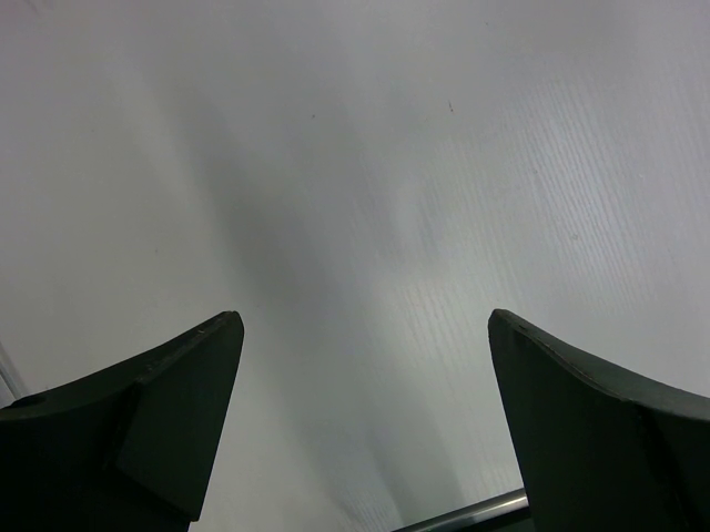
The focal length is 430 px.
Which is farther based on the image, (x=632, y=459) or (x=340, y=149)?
(x=340, y=149)

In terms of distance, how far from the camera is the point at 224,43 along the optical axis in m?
0.26

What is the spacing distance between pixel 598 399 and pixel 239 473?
0.30 metres

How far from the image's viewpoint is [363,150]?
27.3cm

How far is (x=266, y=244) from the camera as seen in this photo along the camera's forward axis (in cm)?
28.6

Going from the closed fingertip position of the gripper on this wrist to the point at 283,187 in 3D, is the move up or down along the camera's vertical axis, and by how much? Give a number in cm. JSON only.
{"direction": "up", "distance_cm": 7.0}

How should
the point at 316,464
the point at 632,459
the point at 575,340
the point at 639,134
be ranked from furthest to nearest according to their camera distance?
the point at 316,464
the point at 575,340
the point at 639,134
the point at 632,459

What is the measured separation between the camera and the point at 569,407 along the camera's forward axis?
0.296 feet

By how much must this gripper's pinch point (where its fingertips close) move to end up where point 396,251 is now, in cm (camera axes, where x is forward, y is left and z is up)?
(13.6, -2.3, 2.9)

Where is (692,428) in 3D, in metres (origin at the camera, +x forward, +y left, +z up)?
(0.056, -0.043, -0.021)

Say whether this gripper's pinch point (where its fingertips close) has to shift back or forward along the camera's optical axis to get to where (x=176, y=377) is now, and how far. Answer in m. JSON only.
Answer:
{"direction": "back", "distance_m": 0.049}

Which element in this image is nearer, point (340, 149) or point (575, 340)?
point (340, 149)

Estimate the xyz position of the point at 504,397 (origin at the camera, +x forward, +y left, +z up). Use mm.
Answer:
(134, -45, -41)

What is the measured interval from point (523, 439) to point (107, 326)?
0.29 metres

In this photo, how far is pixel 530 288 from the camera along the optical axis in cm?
28.8

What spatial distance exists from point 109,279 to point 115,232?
34 mm

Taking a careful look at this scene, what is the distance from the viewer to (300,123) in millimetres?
270

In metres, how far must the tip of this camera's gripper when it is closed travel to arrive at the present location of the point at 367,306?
0.14

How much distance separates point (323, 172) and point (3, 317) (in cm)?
24.7

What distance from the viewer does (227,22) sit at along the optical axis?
0.26 m

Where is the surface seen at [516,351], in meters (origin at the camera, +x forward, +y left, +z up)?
(0.121, -0.044, -0.024)

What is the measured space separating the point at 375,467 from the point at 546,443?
9.48 inches

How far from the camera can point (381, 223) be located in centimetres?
28.2

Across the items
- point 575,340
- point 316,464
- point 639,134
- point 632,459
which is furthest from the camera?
point 316,464

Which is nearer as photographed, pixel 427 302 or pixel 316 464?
pixel 427 302

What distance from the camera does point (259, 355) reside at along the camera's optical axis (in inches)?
11.86

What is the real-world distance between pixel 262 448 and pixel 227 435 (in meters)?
0.03
